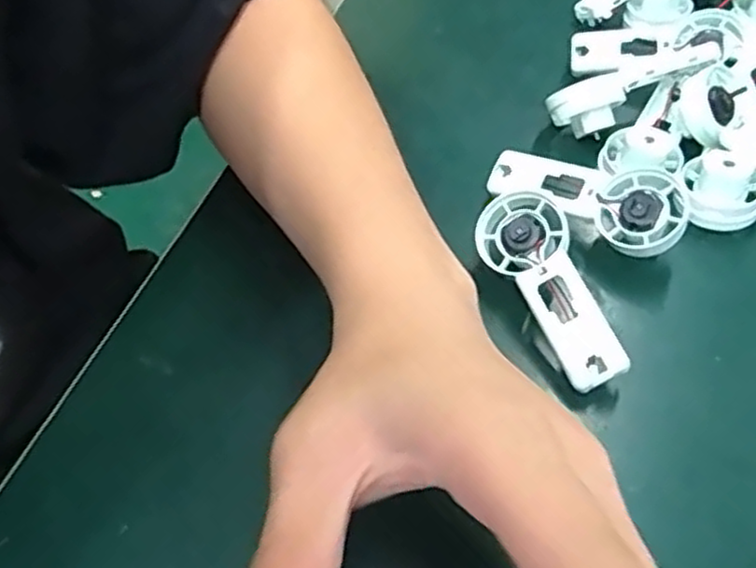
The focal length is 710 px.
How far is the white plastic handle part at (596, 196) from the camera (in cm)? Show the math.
Edge pixels: (486, 189), (689, 215)
True size ≈ 9.7 cm
Size in the image = √((689 − 486)² + (215 − 189)²) = 205 px
Depth = focal length × true size / size in the image = 710 × 9.7 / 205 = 33.6 cm
